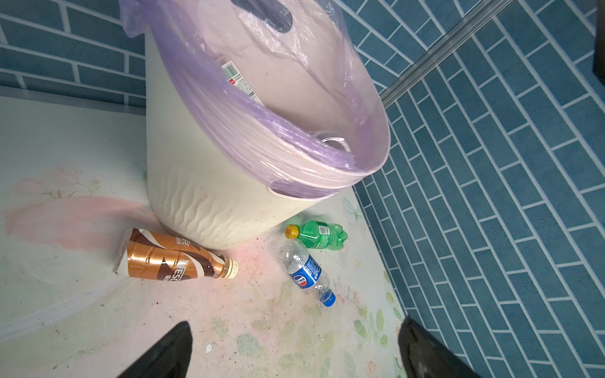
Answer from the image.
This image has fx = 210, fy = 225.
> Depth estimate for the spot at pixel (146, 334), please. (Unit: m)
0.294 metres
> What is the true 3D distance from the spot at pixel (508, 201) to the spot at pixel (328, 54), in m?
0.532 metres
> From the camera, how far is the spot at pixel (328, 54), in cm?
30.5 centimetres
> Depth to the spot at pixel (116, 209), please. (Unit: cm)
32.6 centimetres
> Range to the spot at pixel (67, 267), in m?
0.273 metres
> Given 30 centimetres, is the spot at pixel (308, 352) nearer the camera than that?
no
